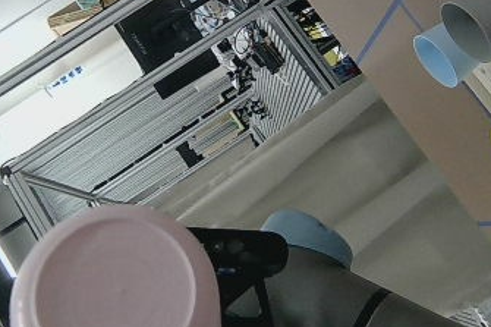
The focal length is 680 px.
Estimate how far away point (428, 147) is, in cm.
133.8
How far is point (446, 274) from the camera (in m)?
1.922
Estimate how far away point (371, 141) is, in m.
1.970
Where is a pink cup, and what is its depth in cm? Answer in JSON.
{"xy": [115, 320], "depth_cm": 18.9}
